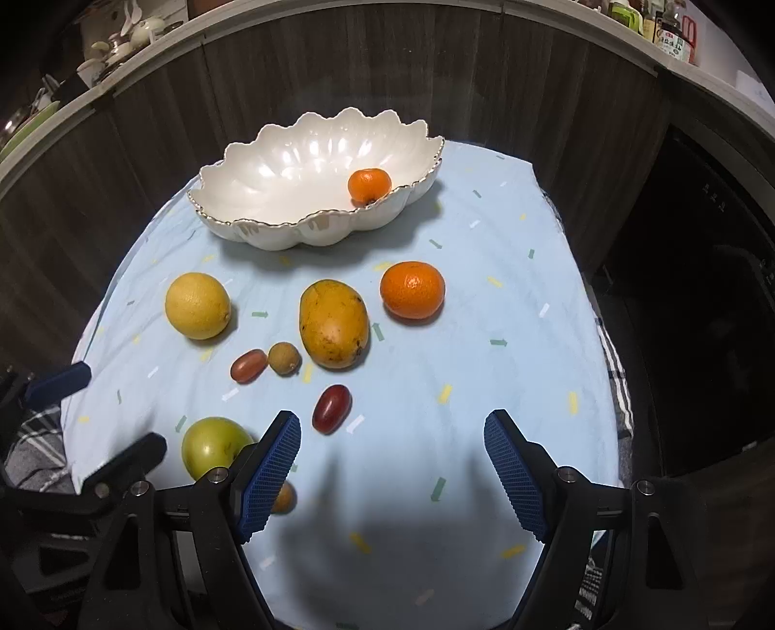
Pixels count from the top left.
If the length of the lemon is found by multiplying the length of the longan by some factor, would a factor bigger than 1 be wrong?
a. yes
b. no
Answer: b.
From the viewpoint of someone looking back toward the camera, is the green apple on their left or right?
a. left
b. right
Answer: b.
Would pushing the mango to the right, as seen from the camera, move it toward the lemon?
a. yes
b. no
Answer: b.
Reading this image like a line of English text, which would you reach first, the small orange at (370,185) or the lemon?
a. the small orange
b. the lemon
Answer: b.
